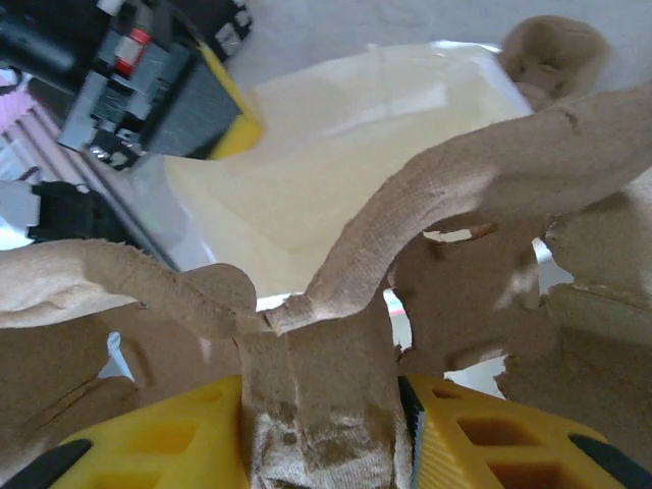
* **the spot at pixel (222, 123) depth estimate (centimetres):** 22.1
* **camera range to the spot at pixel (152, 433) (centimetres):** 7.0
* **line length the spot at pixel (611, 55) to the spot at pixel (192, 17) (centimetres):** 53.2
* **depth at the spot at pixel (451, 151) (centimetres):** 7.0
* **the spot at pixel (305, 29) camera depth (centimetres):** 58.2
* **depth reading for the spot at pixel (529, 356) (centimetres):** 11.3
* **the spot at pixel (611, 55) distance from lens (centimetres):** 47.7
